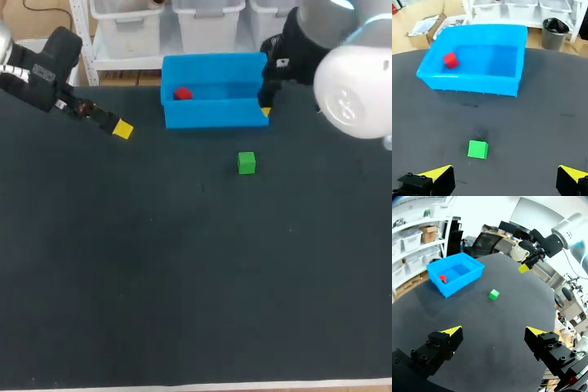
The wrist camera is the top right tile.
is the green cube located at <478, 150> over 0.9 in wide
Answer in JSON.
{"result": true}
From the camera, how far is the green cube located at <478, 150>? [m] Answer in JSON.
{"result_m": 0.239}
